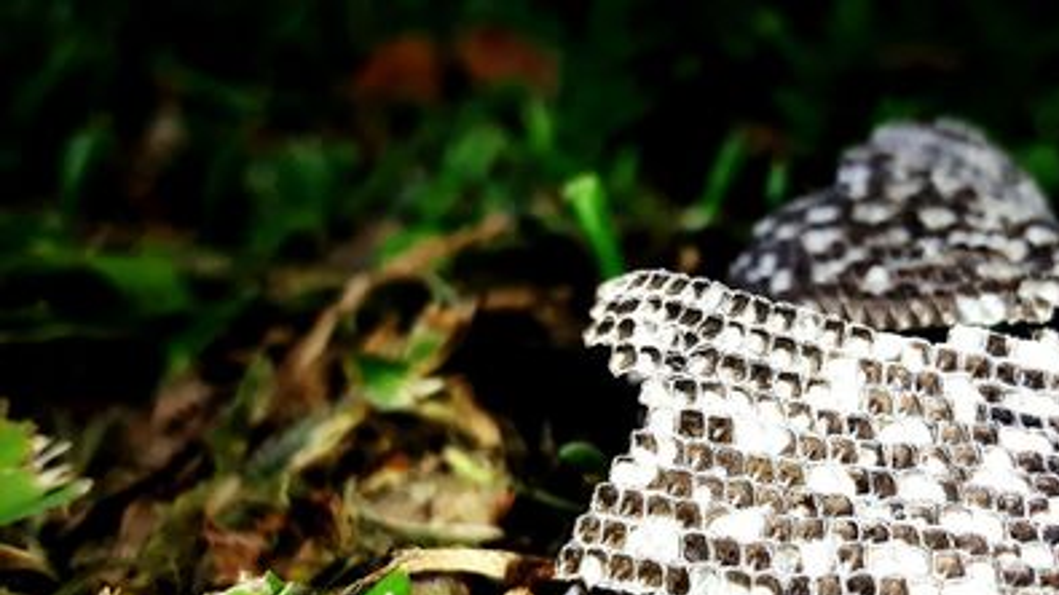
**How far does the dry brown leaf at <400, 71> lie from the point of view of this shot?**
467 mm.

